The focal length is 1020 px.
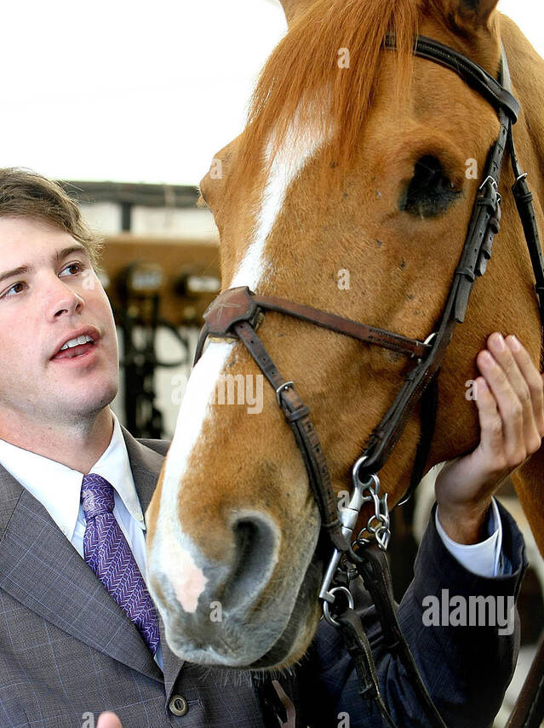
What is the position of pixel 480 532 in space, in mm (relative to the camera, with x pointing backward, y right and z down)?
(-1454, 297, 241)

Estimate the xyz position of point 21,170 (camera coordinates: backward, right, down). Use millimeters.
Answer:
(-1760, -433, -333)

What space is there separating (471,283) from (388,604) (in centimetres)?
42

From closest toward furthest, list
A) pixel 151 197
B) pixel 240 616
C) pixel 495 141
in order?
pixel 240 616 < pixel 495 141 < pixel 151 197

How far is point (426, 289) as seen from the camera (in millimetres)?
1223

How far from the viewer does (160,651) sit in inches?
56.9

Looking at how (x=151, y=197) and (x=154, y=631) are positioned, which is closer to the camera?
(x=154, y=631)

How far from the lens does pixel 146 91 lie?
3.33 meters

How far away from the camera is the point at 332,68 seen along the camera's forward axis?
1.26 m

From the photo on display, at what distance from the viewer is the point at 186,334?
10.2ft

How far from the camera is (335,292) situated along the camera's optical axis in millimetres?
1176

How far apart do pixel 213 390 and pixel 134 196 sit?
2021 millimetres

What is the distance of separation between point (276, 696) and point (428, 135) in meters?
0.81

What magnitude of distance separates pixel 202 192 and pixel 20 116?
2110mm

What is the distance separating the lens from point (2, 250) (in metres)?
1.62

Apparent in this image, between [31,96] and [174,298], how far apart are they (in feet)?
2.76

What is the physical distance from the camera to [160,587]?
1.06 metres

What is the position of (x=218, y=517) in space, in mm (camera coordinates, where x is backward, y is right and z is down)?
(-1053, -56, 160)

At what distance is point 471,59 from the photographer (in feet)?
4.27

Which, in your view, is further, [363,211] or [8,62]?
[8,62]

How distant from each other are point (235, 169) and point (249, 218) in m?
0.12

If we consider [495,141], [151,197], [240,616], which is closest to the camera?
[240,616]

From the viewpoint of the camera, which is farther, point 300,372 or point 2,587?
point 2,587
